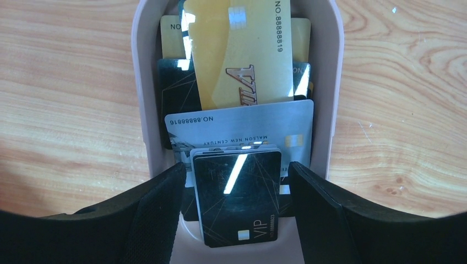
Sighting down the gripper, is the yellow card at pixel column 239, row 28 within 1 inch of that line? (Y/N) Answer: N
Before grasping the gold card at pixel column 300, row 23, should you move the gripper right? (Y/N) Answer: Y
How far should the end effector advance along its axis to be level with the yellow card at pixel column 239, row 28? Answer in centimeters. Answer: 4.1 centimeters
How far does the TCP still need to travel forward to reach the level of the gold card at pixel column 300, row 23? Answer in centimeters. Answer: 5.3 centimeters
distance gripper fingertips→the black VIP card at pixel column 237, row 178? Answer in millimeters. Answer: 10 millimeters
